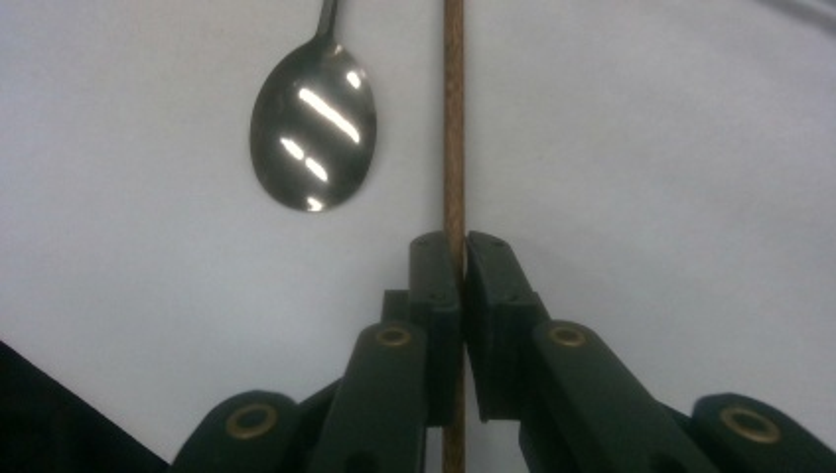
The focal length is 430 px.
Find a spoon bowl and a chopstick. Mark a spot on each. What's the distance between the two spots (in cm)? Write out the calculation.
Spoon bowl: pixel (312, 135), depth ~ 12.6 cm
Chopstick: pixel (454, 119), depth ~ 12.9 cm
Gap across the image ~ 4.2 cm
Depth gap = 12.9 - 12.6 = 0.3 cm
Straight-line distance = sqrt(gap across the image**2 + depth gap**2) = sqrt(4.2**2 + 0.3**2) = 4.2 cm
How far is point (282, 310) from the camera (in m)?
0.116
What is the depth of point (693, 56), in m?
0.139
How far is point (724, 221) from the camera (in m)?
0.124
